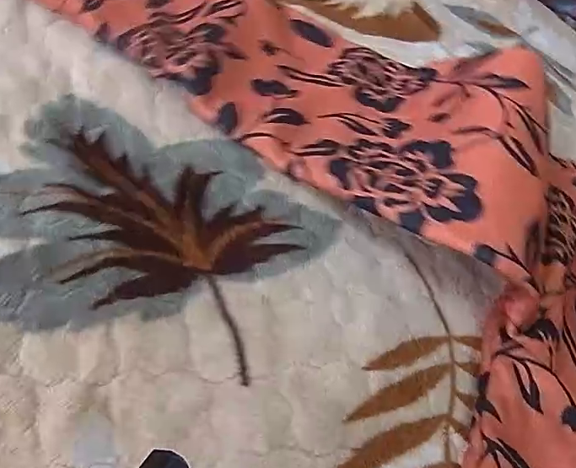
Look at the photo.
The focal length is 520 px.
1. Of the plush leaf-patterned blanket located at column 13, row 400 and the small garment located at column 409, row 130, which lies nearer to the camera? Format: JSON
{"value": "plush leaf-patterned blanket"}
2. the depth at point column 34, row 12 (inches)? Format: JSON
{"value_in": 10}
3. Under 6 inches from the camera, point column 314, row 14? Format: JSON
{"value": false}
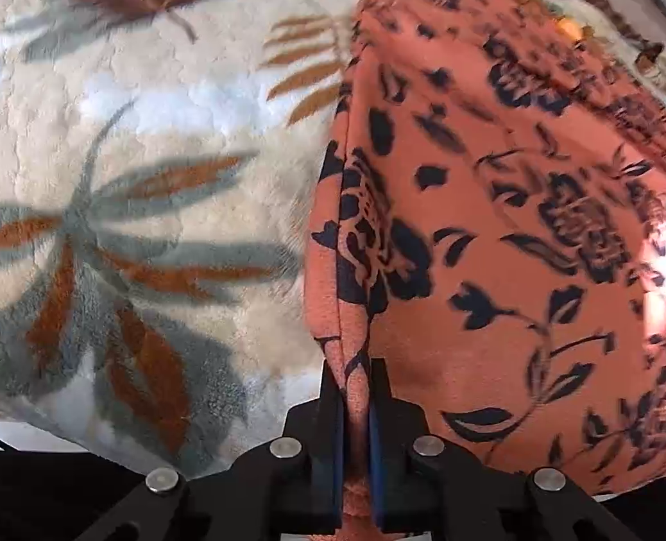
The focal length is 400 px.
4. the depth at point column 94, row 47 (inches)? Format: JSON
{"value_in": 6}
5. Under 4 inches from the camera, the cream leaf-patterned blanket located at column 92, row 162? Format: JSON
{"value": false}
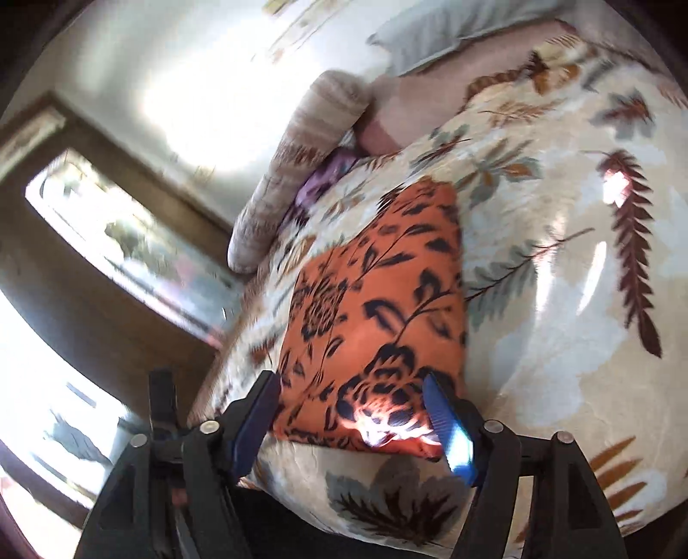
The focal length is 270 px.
6. the depth at point column 380, row 375 (inches)? Format: JSON
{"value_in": 6}
7. Under 20 inches from the camera, point column 177, row 300? Format: JSON
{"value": false}
